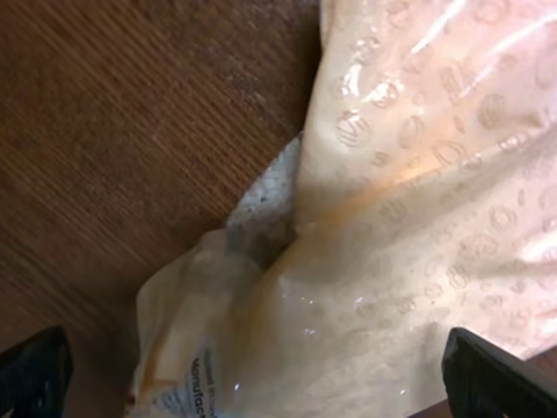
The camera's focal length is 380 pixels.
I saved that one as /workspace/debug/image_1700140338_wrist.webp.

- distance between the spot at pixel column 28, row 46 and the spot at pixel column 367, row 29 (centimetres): 9.6
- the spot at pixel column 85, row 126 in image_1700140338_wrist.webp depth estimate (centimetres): 11.4
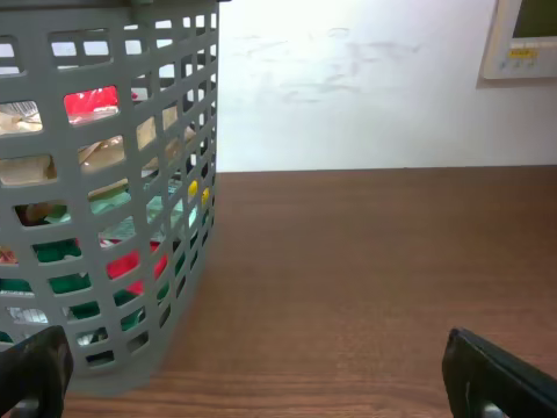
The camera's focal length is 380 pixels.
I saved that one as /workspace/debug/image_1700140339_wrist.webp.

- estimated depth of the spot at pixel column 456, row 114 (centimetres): 59.2
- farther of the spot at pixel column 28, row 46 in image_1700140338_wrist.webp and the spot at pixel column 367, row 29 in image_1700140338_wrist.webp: spot at pixel column 28, row 46 in image_1700140338_wrist.webp
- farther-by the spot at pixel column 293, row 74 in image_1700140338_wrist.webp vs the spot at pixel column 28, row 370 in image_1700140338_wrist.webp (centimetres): 2.4
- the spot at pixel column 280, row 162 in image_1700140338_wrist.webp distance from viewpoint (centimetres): 11.0
